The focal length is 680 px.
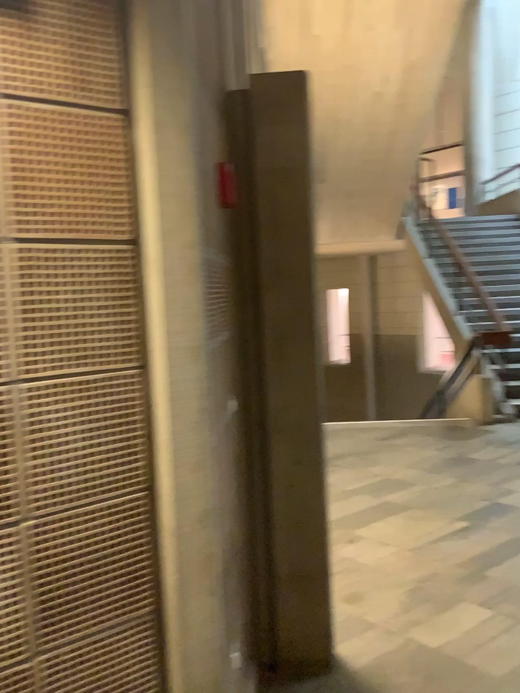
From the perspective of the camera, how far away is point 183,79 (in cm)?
146

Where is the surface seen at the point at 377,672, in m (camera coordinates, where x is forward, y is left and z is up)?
(2.61, -0.44, -1.23)

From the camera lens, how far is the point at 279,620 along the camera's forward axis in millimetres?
2645

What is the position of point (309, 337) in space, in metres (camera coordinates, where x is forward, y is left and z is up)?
(2.57, -0.19, 0.04)

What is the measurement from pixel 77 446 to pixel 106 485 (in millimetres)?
103

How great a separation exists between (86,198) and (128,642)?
2.93 ft

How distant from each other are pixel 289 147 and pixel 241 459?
1188 mm

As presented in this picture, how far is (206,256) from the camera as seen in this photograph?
7.28ft

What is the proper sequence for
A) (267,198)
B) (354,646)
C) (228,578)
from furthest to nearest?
(354,646), (267,198), (228,578)

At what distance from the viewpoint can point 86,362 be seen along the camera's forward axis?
1.33m

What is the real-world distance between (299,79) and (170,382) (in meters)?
1.60

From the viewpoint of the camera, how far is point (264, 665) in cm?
267

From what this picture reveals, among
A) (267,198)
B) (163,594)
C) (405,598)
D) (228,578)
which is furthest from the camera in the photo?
(405,598)

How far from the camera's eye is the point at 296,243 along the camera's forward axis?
2.52 meters

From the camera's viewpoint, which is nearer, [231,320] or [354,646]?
[231,320]

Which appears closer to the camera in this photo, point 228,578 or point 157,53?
point 157,53

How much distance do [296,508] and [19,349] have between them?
1.60 meters

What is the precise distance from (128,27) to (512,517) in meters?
3.75

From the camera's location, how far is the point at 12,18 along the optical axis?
122 centimetres

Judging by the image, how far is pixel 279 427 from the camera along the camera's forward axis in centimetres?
258

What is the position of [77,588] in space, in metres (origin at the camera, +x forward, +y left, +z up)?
(1.33, 0.35, -0.46)

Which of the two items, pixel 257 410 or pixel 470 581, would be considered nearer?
pixel 257 410

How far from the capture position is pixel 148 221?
1.38m
